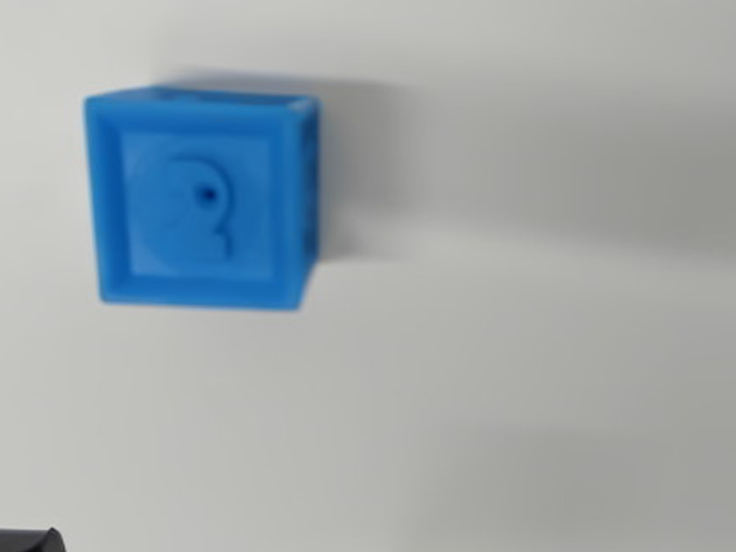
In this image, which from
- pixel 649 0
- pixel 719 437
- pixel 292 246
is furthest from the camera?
pixel 719 437

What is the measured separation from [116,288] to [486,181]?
0.384 feet

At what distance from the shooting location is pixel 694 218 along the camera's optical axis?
0.275 metres

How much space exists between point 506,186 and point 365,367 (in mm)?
77

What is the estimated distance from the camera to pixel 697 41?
26.3 cm

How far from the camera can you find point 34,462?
0.311m

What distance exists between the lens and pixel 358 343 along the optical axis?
0.292m

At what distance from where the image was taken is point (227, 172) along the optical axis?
23.2 cm

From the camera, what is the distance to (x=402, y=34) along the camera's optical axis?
10.56 inches

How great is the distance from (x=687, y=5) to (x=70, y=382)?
23.4 centimetres

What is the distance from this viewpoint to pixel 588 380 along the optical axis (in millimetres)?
290

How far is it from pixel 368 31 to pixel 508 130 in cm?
5.2

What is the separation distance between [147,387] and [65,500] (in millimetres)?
54

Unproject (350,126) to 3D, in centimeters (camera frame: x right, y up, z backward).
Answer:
(-0.5, 4.7, -27.6)

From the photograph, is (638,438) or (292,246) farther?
(638,438)

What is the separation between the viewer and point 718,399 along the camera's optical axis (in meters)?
0.289

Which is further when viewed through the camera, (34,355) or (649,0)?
(34,355)

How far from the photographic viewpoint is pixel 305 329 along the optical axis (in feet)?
0.960

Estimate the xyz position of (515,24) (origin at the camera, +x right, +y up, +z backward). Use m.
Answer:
(0.045, 0.076, -0.265)

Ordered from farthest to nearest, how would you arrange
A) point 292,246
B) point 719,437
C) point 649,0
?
point 719,437, point 649,0, point 292,246

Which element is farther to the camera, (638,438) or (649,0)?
(638,438)

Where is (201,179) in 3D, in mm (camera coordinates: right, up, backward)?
(-43, 25, -232)

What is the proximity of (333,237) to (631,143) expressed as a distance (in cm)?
10.0
